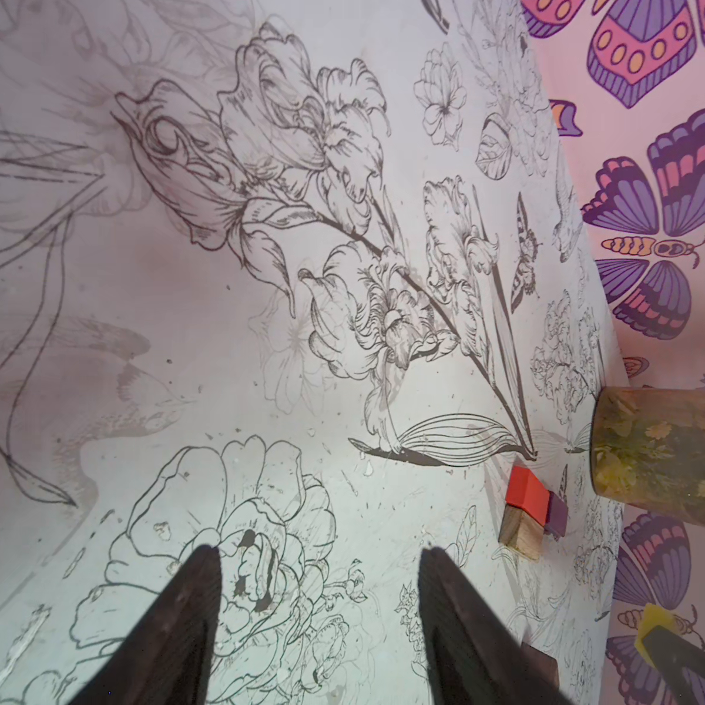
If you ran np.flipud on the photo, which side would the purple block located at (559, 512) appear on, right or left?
Right.
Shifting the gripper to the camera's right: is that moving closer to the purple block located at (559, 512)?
Yes.
